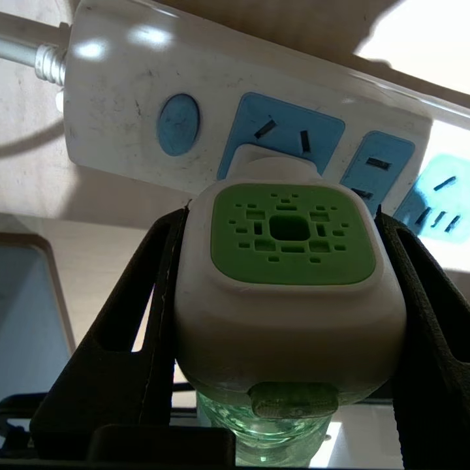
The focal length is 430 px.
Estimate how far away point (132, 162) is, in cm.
14.6
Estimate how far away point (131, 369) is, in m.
0.074
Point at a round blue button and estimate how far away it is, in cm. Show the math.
Position in the image: (178, 123)
Endpoints: (178, 94), (178, 155)
Size in the image = 155 − 94 = 61 px
True size ≈ 2.0 cm
Distance from the camera = focal length × true size ÷ size in the image = 430 × 2.0 ÷ 61 = 14.1 cm
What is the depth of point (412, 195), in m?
0.158
